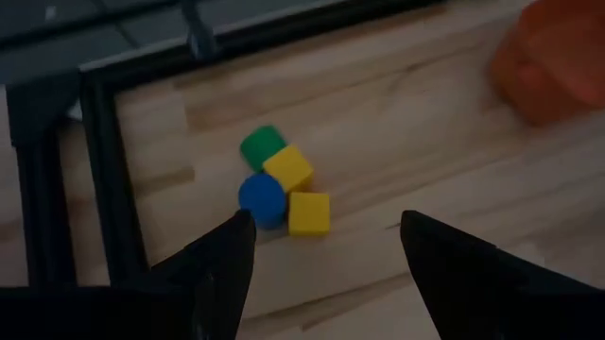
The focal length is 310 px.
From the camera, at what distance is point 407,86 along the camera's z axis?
0.277 m

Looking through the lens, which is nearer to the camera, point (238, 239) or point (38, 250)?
point (238, 239)

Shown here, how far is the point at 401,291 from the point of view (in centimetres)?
23.2

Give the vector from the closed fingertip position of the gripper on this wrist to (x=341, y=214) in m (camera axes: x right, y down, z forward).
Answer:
(0.020, 0.014, 0.137)

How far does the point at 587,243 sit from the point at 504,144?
10.0cm

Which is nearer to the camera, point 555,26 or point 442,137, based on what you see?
point 442,137

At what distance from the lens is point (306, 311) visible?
228mm

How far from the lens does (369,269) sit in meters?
0.236

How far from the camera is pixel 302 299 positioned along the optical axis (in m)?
0.230

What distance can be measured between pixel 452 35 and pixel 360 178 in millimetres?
171

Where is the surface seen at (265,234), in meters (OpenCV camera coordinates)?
(-0.031, 0.048, 0.242)

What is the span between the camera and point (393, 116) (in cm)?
26.9

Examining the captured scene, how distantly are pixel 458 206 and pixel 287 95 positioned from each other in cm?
17.2

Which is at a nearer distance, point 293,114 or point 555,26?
point 293,114

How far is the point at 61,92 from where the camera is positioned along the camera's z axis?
255 millimetres

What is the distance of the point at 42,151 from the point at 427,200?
315 millimetres

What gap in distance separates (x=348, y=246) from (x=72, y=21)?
327 mm

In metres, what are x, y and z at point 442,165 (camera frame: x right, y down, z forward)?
(0.117, -0.006, 0.258)

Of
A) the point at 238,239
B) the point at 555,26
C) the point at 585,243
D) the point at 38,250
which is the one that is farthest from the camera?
the point at 555,26

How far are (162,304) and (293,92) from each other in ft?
0.804

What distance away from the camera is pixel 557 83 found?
0.756ft

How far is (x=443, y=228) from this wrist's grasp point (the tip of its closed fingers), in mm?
37

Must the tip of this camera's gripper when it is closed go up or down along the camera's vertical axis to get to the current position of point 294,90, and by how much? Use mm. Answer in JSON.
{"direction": "up", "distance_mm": 94}

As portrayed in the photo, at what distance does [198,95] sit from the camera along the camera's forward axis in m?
0.272

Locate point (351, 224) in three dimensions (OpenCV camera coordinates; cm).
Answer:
(3.7, 4.1, 24.5)

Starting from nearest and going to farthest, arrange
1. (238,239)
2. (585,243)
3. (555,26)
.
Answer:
(238,239), (585,243), (555,26)

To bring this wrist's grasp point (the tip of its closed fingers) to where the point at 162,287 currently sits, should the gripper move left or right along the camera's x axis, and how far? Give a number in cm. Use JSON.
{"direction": "left", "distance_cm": 3.6}
